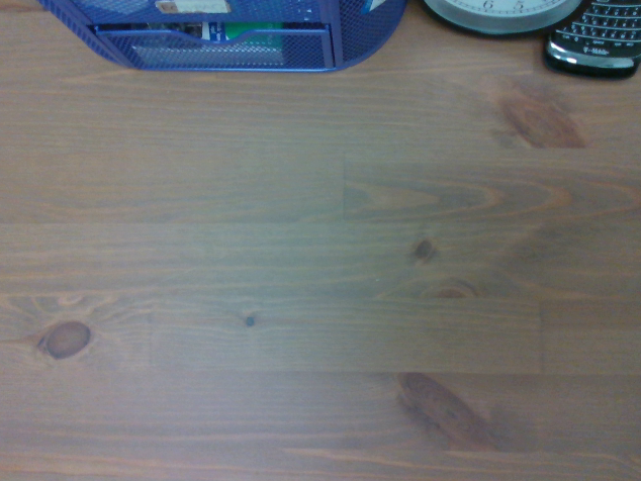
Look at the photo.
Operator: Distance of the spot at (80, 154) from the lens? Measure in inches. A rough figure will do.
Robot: Around 15 inches.
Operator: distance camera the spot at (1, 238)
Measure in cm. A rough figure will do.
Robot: Around 39 centimeters.
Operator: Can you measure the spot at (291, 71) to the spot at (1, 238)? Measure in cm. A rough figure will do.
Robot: Around 21 centimeters.
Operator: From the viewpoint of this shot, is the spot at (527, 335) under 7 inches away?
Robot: No.
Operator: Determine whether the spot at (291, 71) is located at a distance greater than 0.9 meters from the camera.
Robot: No.
